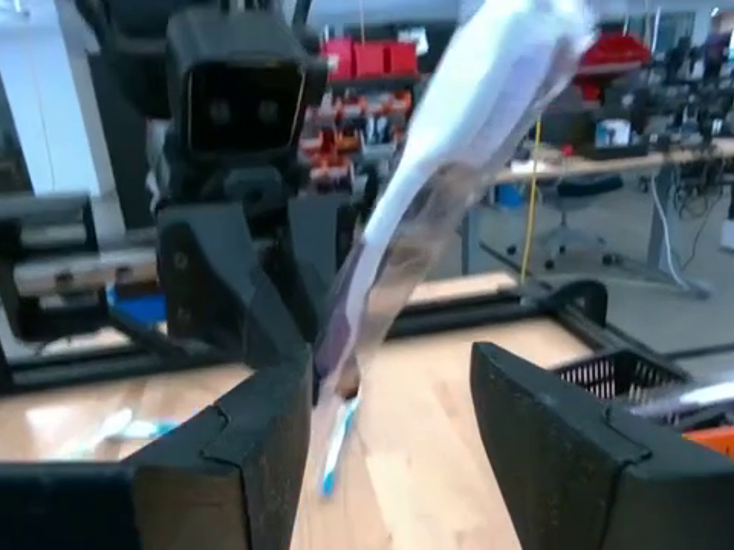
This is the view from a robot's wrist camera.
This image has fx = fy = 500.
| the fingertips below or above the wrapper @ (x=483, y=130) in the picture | below |
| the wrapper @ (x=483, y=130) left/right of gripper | right |
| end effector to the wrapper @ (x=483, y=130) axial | 0.013 metres |
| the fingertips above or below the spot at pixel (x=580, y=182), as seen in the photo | below |
